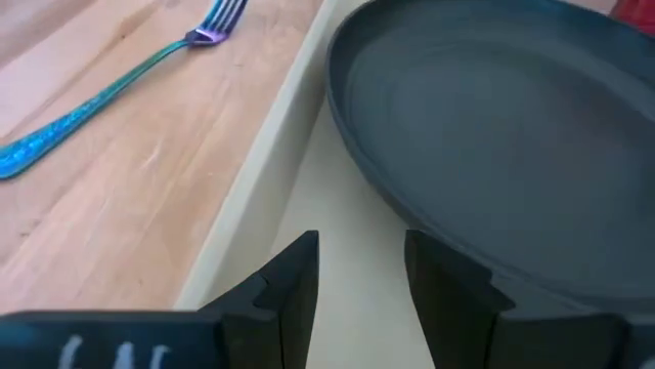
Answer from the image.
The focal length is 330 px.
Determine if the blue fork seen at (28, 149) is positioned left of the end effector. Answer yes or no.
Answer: yes
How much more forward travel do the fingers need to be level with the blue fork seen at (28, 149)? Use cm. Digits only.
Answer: 7.1
